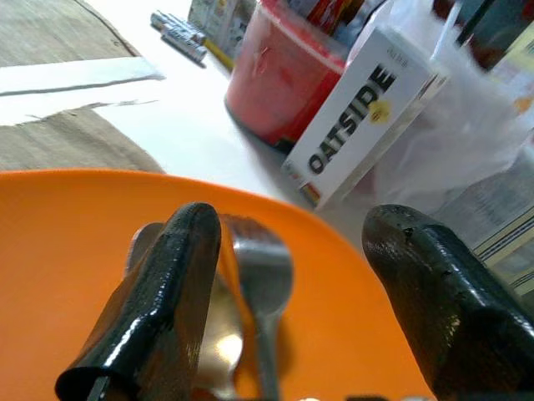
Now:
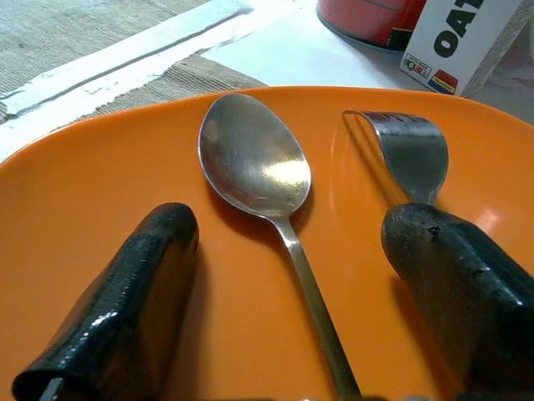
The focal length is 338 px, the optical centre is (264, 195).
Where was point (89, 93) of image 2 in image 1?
out of view
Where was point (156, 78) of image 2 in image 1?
[35, 120]
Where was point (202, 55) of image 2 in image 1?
[96, 110]
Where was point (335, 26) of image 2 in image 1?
[236, 117]
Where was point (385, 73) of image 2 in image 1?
[268, 172]
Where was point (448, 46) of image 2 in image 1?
[318, 166]
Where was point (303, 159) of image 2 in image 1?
hidden
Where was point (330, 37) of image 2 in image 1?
[230, 125]
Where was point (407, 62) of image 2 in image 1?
[287, 167]
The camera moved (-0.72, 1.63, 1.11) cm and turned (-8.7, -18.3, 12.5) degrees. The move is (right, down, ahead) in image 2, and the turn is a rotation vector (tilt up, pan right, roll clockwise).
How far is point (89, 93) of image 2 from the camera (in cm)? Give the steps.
Match in image 1: out of view, so can't triangulate
Depth by eye ≈ 15.4 cm
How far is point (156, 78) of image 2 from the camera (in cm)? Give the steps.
Match in image 1: (35, 120)
Lens distortion: small
Without the rotation = (35, 120) rotated by (8.7, 18.3, -12.5) degrees = (149, 115)
Shift in y = 115 − 78 = 37 px
Pixels from centre = 115 − 195 = -80 px
Depth = (focal length × move down − pixels from centre × move ahead) / shift = (338 × 1.63 − (-80) × 1.11) / 37 = (550.94 − (-88.8)) / 37 = 639.74 / 37 = 17.3 cm
